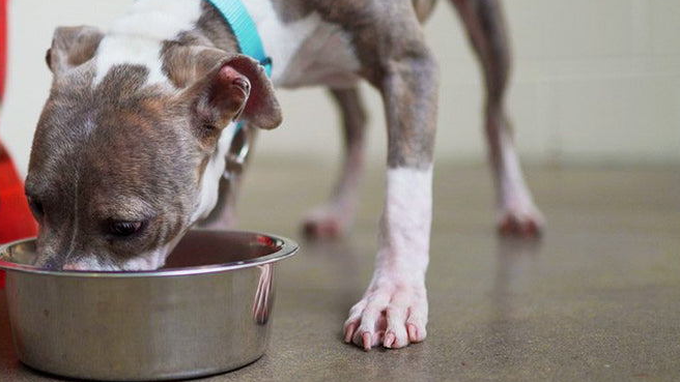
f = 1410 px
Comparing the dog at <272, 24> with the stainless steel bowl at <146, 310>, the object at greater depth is the dog.
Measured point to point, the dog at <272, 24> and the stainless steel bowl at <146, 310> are 276 mm apart.
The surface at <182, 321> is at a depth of 898 mm.
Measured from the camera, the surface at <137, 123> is 934 mm away.
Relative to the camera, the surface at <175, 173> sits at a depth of 945 mm.
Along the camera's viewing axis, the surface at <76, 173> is 924 mm out.
